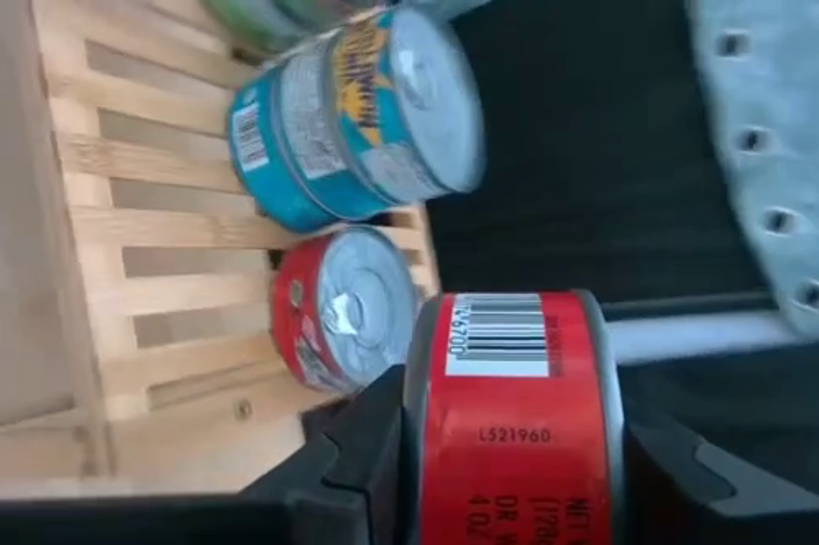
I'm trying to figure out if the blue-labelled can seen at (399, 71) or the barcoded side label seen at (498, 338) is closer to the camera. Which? The barcoded side label
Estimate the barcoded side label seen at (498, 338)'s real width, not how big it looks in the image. 0.6 inches
